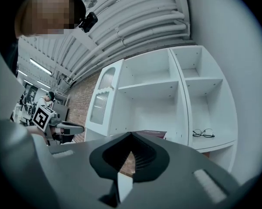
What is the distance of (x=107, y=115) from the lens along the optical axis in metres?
0.40

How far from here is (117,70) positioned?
1.631 feet

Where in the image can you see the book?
(152,133)

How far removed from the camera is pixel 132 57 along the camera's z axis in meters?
0.50

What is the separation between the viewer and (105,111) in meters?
0.42

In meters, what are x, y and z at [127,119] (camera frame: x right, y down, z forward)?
(-0.032, 0.126, 0.555)

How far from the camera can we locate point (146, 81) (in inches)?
24.77

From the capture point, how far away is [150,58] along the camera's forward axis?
0.47 meters

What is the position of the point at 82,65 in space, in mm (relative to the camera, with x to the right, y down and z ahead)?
(-1260, -980, 1303)

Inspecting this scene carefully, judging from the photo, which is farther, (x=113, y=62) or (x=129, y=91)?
(x=113, y=62)

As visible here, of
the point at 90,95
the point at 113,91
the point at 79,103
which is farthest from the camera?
the point at 79,103

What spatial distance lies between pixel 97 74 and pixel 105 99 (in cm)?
134.8

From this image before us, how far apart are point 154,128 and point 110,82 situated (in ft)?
1.65

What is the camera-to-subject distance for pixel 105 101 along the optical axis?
464mm

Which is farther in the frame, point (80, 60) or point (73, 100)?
point (73, 100)

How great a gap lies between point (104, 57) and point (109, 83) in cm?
108.5

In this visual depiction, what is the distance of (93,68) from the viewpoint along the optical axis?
143.1 centimetres

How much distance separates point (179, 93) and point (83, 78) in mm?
2644
